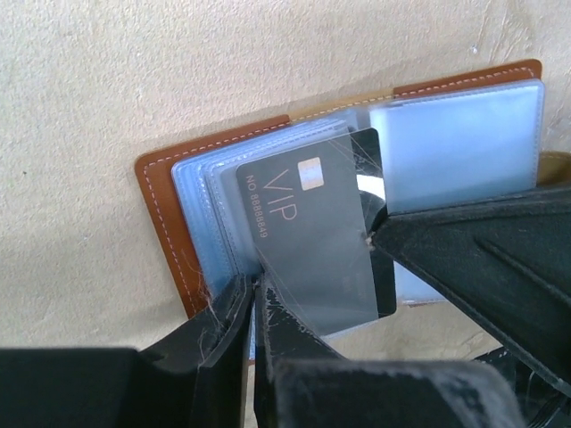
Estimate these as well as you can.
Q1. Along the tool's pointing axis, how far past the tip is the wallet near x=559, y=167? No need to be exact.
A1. about 7 cm

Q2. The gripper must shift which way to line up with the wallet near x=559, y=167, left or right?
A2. right

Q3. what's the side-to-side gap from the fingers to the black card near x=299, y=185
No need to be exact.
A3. right 2 cm

